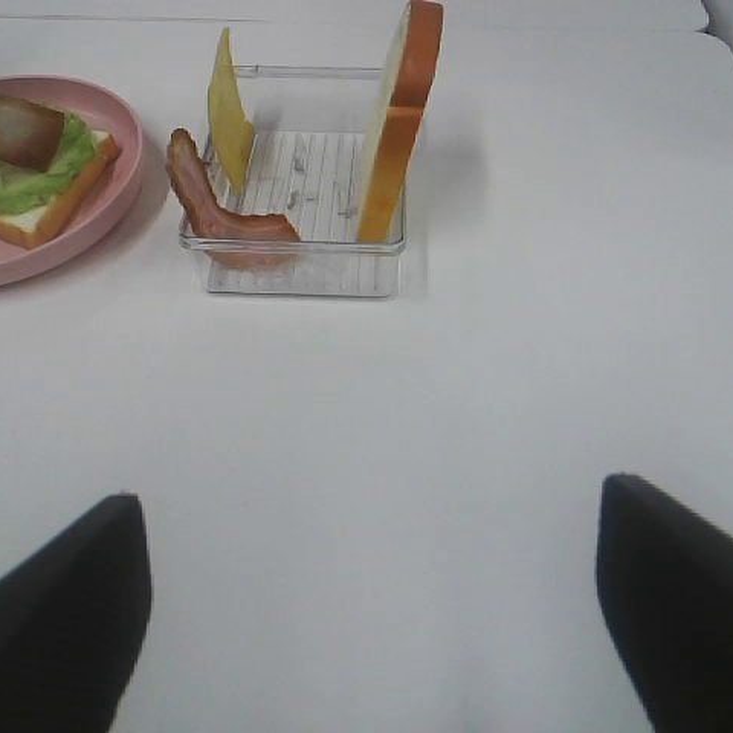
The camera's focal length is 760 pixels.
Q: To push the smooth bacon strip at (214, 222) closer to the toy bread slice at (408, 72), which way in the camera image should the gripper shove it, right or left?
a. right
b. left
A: a
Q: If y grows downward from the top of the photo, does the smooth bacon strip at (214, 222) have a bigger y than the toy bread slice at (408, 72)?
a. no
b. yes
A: b
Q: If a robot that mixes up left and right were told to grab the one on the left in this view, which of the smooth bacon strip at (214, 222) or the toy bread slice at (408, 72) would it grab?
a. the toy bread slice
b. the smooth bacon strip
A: a
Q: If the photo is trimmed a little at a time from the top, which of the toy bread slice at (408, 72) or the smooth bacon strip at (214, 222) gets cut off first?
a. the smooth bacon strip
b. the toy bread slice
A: b
